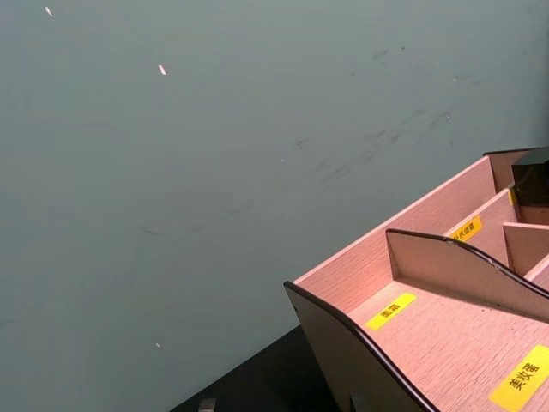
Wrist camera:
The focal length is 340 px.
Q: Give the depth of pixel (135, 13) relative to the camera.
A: about 33.7 cm
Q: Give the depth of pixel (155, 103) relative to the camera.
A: about 35.7 cm
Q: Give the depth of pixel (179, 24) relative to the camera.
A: about 35.4 cm
